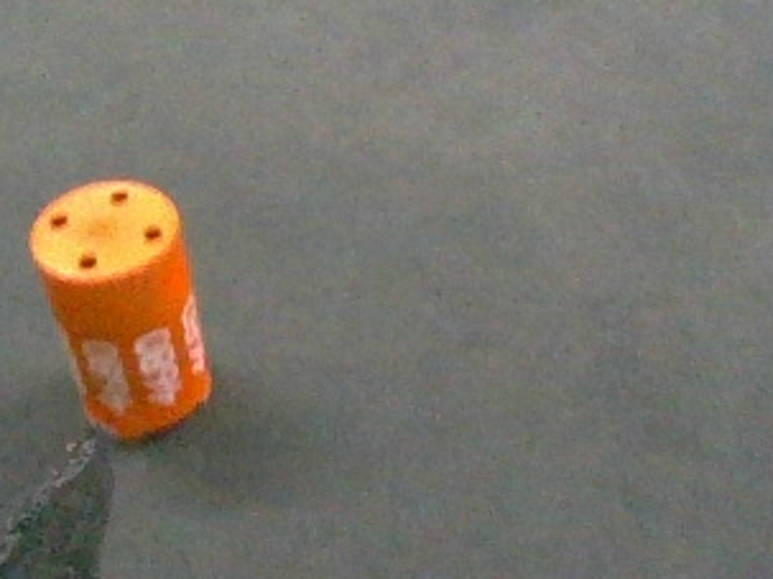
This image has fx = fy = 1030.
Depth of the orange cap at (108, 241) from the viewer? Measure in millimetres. 307 millimetres, roughly.
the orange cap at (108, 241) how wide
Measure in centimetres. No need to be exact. Probably around 4 centimetres.
